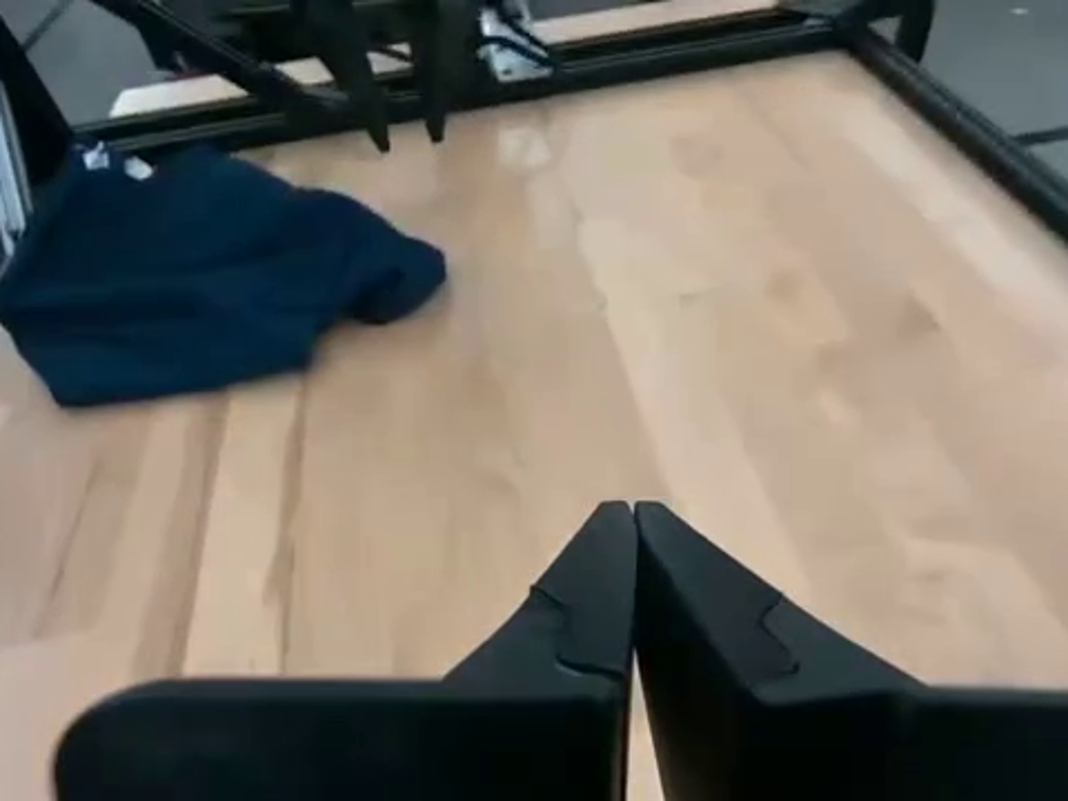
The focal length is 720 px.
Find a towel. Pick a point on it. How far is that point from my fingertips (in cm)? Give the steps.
Where the fingertips would meet: at (641, 526), depth ≈ 10.9 cm
Towel: at (188, 265), depth ≈ 47.9 cm
Ahead = object depth - fingertip depth = 47.9 - 10.9 = 37.0 cm
Right of the fingertips ≈ -26.6 cm
Down from the fingertips ≈ -11.0 cm
Straight-line distance = √(ahead² + right² + down²) = √(37.0² + (-26.6)² + (-11.0)²) = 46.9 cm
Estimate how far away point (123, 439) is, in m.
0.416
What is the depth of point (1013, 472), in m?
0.351
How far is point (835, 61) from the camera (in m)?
0.664
